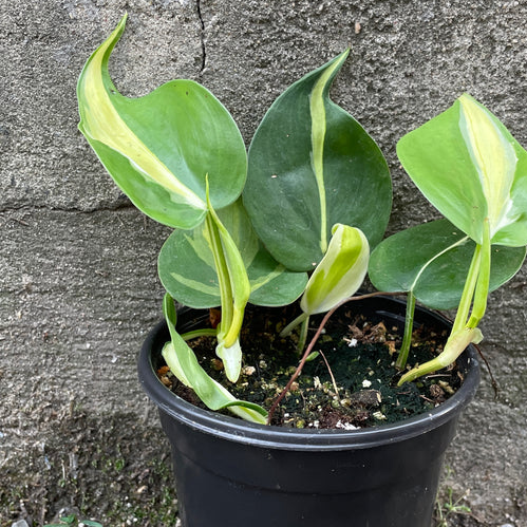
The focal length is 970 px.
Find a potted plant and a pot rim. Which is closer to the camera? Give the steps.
Potted plant: at (311, 249), depth ≈ 35.3 cm
Pot rim: at (303, 435), depth ≈ 30.4 cm
Comparison: 30.4 < 35.3
Answer: pot rim
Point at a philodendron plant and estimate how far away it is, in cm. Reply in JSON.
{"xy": [308, 210], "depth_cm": 35.0}
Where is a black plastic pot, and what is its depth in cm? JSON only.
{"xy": [306, 520], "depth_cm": 32.4}
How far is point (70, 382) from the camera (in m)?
0.408
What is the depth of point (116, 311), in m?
0.401
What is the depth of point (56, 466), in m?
0.412
